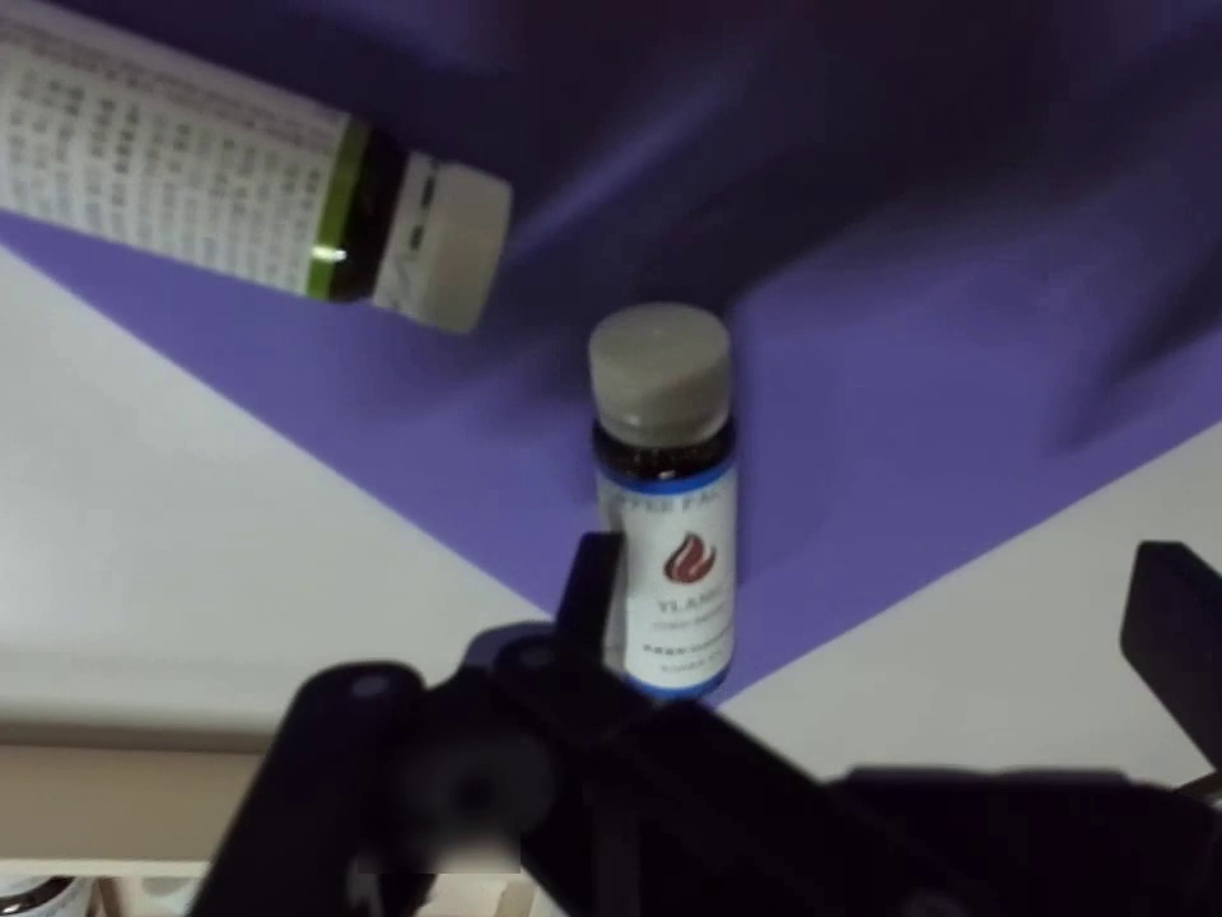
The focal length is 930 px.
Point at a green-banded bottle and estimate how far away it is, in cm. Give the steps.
Position in the image: (144, 153)
Edges: (158, 255), (212, 65)
Size in the image = √((212 - 158)² + (255 - 65)²) = 198 px
Real size ≈ 2.5 cm
Distance from the camera = focal length · real size / size in the image = 930 · 2.5 / 198 = 11.7 cm
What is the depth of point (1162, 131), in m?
0.152
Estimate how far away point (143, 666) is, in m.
0.195
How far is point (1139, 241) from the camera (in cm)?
16.5
